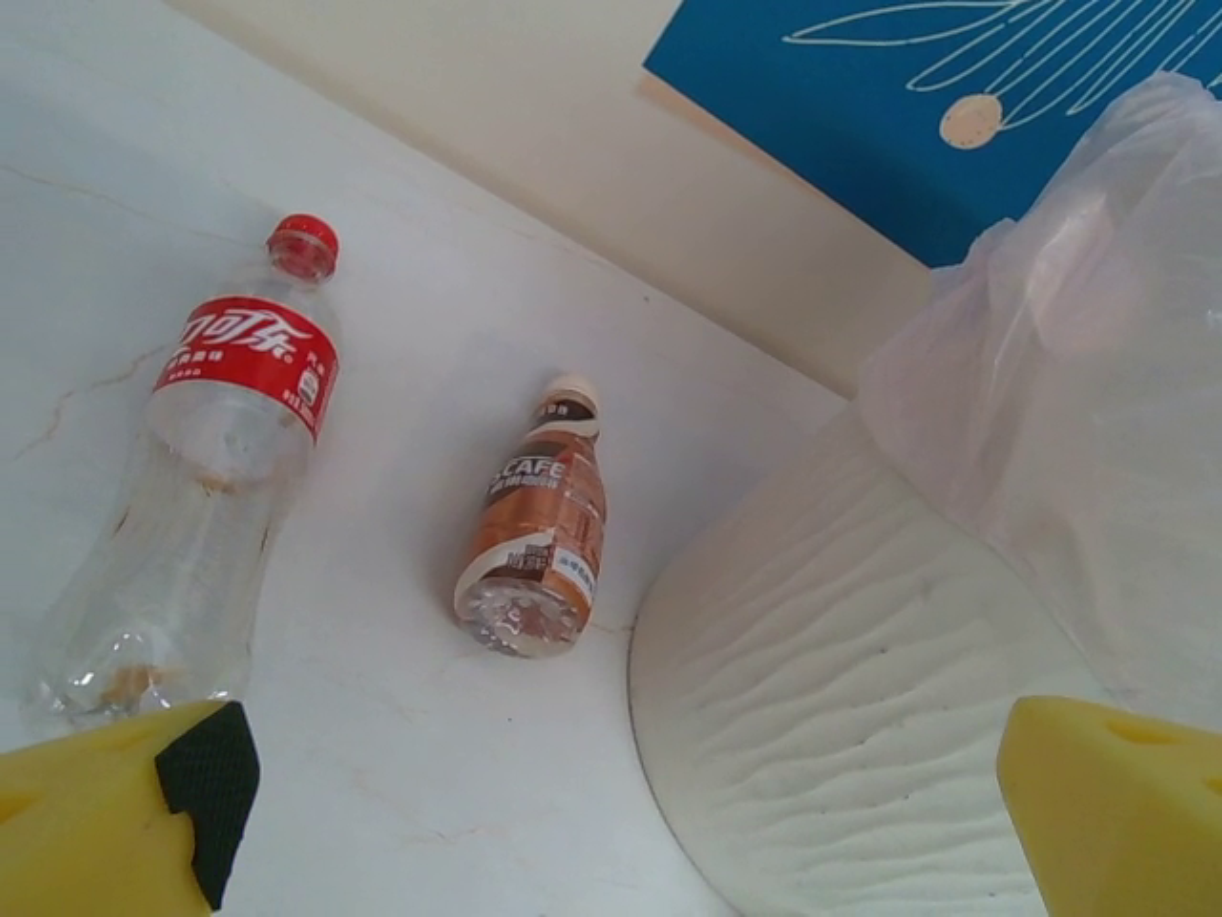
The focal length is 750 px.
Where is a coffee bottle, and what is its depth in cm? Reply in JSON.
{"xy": [539, 526], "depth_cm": 32.0}
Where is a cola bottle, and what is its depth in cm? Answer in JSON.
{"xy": [220, 461], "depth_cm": 28.4}
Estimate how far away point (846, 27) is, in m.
0.431
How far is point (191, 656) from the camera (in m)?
0.248
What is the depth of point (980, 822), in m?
0.228
